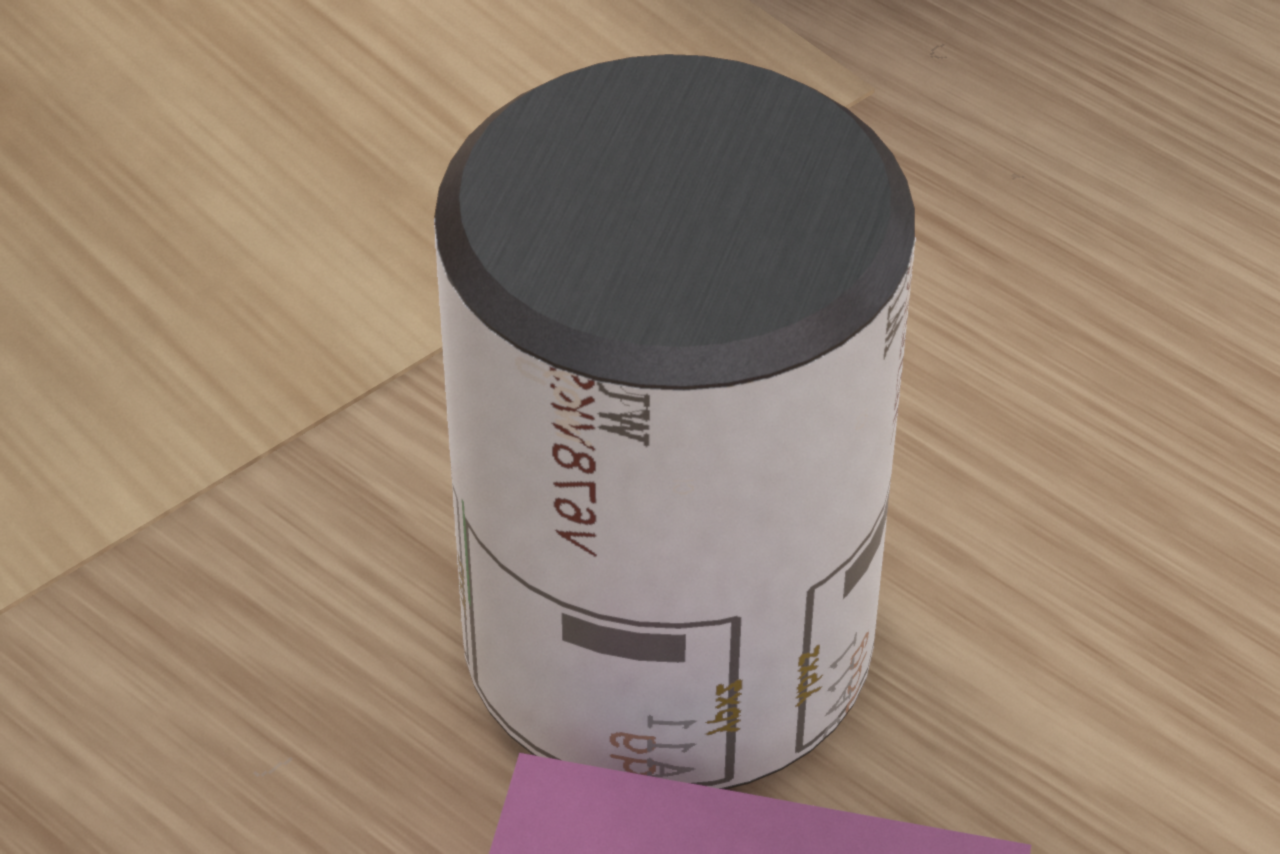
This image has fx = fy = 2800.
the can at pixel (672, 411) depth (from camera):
40.9 centimetres
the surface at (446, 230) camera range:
42.5 centimetres
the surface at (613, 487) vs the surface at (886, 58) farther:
The surface at (886, 58)
